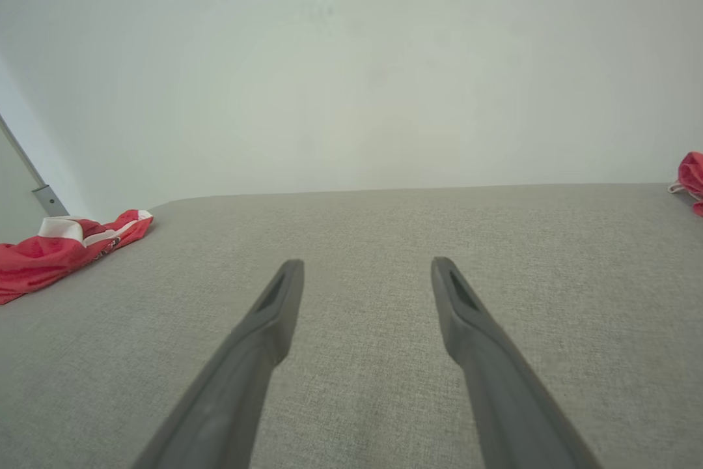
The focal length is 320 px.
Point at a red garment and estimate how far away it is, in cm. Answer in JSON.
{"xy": [25, 266], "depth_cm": 34.9}
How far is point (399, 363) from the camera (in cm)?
19.5
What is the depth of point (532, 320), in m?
0.203
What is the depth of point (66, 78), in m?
0.728
